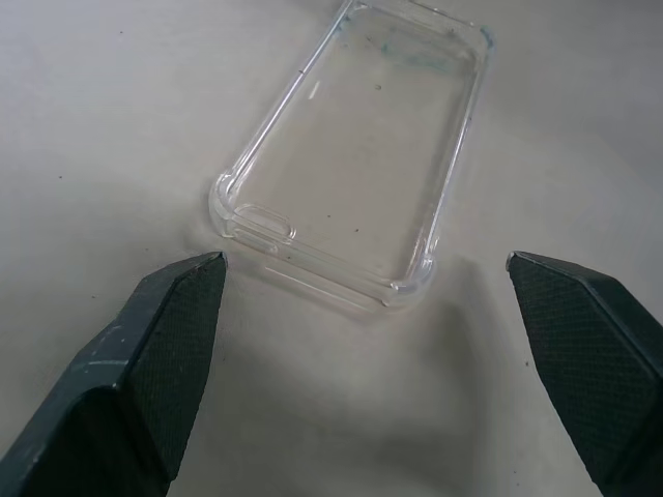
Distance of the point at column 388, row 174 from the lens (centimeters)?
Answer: 12.5
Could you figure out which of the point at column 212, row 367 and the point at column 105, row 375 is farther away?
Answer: point at column 212, row 367
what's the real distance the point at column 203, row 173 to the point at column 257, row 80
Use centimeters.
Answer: 4.1
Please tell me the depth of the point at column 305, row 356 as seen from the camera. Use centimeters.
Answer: 9.9
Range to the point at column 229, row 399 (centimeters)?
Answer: 9.2
